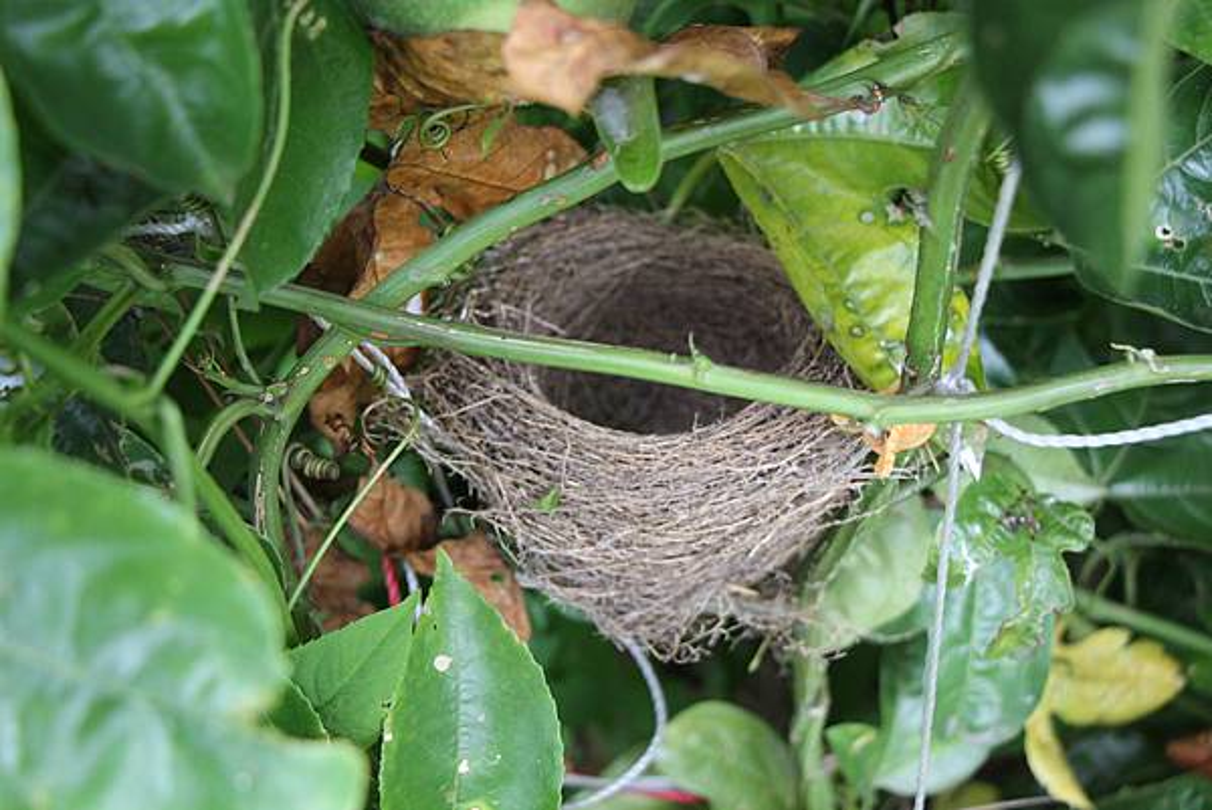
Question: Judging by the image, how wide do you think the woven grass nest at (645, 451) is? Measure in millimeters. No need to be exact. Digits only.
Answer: 107

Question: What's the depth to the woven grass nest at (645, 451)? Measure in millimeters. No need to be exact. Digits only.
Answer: 427

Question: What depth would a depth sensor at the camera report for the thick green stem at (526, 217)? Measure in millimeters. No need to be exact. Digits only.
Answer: 392

